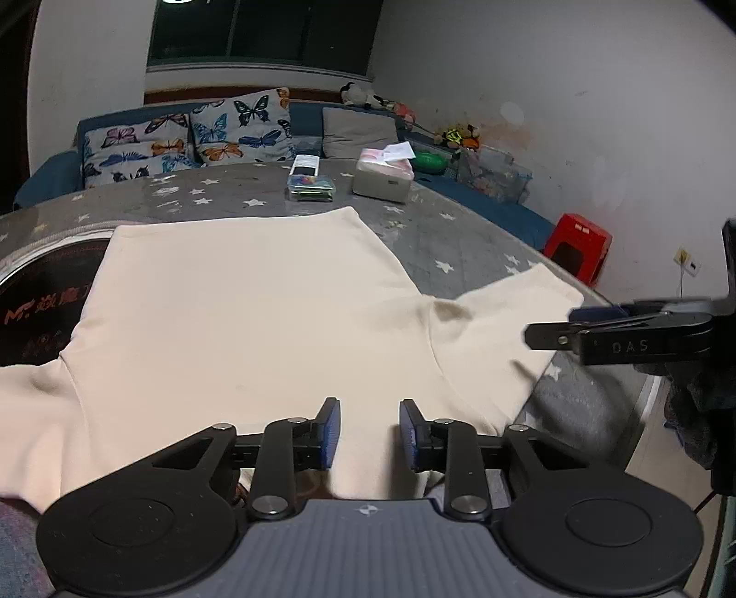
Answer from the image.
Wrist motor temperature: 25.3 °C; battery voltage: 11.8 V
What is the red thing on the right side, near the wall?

It is a red plastic stool.

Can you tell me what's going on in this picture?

A black gripper faces a cream garment laid out on a grey table with a star pattern, with butterfly-print cushions and a blue sofa in the background.

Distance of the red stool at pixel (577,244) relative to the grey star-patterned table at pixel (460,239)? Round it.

roughly 1.5 metres

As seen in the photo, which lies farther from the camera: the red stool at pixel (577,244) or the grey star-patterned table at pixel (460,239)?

the red stool

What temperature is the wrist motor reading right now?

The wrist motor temperature is 25.3 °C.

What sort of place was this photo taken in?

A room in a home

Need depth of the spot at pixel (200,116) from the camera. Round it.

roughly 1.5 metres

